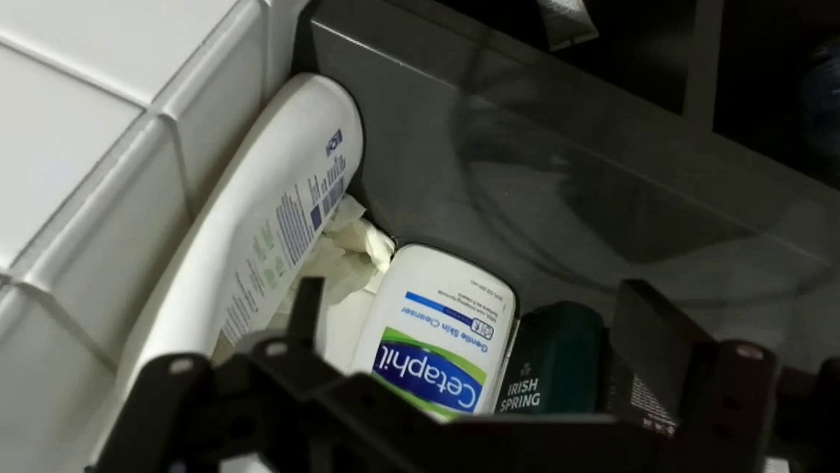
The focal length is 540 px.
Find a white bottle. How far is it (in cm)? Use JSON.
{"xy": [441, 314], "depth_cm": 36.1}
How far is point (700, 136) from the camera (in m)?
0.275
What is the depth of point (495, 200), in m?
0.321
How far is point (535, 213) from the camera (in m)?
0.317
